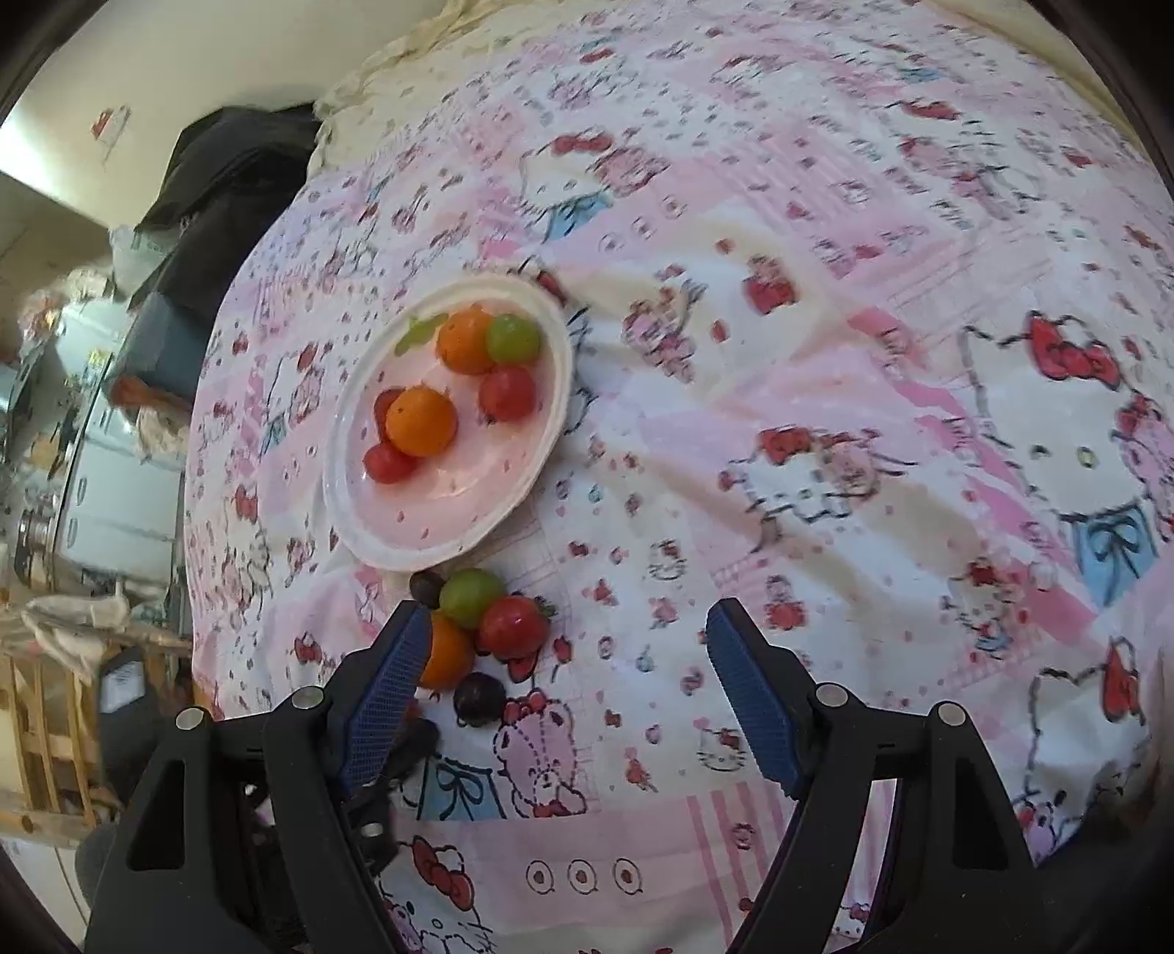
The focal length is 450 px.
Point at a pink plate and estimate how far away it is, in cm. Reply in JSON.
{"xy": [413, 525], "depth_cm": 26.9}
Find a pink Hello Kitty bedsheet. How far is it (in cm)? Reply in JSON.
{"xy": [862, 276], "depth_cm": 16.0}
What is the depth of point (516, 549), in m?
0.23
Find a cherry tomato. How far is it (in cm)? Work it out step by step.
Position in the image: (507, 395)
Edge pixels: (478, 393), (536, 393)
Apparent span = 536 - 478 = 58 px
Real span ≈ 3.3 cm
Distance = focal length × real span / apparent span = 450 × 3.3 / 58 = 25.6 cm
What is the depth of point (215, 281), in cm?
53.9
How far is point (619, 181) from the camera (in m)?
0.25
